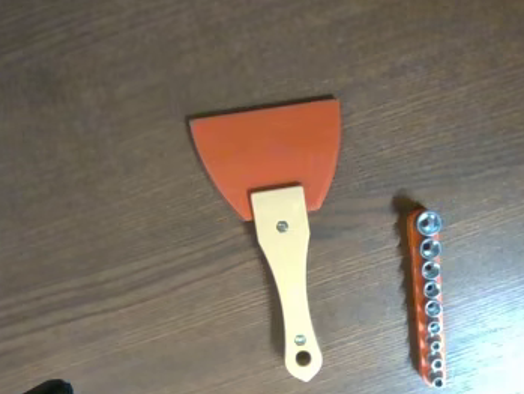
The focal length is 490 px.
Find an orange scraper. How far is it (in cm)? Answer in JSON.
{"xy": [269, 148], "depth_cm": 31.8}
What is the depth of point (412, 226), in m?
0.324
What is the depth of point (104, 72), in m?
0.319
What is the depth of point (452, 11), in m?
0.325
